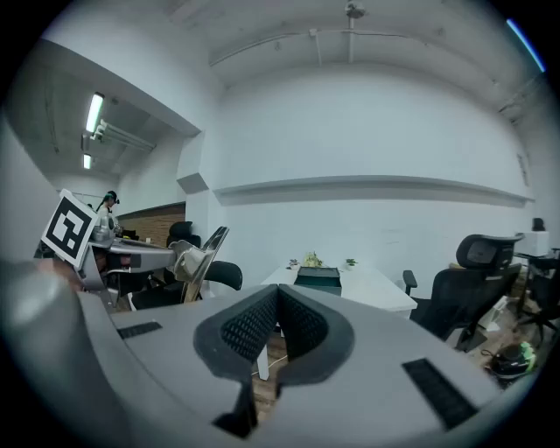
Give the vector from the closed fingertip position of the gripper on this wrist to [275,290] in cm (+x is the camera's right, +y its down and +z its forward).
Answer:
(0.2, 0.2, -0.9)

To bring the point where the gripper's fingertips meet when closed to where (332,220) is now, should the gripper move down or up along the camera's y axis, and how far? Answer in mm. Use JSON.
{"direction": "up", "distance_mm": 67}

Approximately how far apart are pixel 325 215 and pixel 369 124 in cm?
89.6

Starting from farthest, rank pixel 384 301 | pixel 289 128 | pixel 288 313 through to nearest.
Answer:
pixel 289 128 > pixel 384 301 > pixel 288 313

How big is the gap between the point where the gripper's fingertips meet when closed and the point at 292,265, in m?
0.942

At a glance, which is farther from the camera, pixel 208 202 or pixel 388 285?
pixel 208 202

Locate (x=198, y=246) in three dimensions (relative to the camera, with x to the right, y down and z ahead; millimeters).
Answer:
(-841, 247, 1185)

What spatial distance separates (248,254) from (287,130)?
4.025 ft

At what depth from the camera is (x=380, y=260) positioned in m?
0.938

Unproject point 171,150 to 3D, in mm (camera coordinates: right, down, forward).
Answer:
(-1836, -1187, 1642)

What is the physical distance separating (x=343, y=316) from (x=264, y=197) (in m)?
1.248

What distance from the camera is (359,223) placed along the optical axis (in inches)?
39.70

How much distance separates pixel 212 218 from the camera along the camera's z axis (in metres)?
1.276

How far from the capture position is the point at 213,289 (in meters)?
1.210

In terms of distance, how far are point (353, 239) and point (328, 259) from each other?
271 millimetres

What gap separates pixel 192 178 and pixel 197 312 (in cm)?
148.5

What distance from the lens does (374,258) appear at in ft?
3.133

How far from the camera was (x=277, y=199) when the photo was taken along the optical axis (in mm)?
1218

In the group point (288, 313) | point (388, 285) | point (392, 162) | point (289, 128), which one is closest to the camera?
point (288, 313)

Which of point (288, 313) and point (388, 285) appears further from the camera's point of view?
point (388, 285)

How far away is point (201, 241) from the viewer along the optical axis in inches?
48.13

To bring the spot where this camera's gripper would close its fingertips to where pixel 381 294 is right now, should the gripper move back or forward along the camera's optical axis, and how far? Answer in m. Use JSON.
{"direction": "forward", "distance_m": 0.420}

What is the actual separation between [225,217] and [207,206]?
0.726 feet

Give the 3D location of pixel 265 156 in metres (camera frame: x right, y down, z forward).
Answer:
(-0.147, -0.585, 1.102)

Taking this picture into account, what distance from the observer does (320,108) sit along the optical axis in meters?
0.980

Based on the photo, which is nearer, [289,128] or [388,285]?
[388,285]

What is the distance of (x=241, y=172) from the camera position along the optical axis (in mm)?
1163
